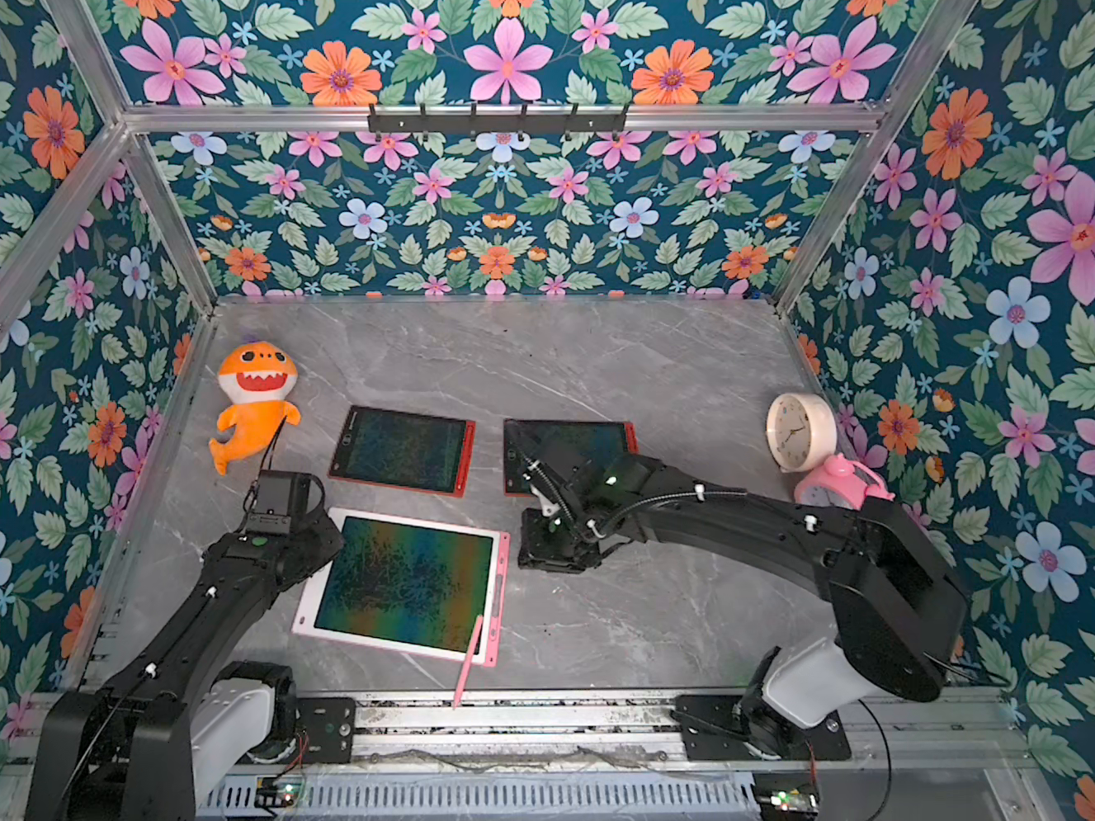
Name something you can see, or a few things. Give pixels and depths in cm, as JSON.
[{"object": "aluminium front rail", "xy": [393, 728], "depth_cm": 76.6}]
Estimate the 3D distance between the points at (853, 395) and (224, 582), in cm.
104.8
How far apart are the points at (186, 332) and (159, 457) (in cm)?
27.5
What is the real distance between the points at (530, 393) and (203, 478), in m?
0.567
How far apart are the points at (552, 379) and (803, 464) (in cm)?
41.9
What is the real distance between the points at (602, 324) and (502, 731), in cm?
72.1
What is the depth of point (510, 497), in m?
0.959
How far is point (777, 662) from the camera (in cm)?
65.1
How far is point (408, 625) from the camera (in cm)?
83.8
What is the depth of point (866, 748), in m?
0.738
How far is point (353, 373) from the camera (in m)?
1.117
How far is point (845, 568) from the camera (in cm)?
44.5
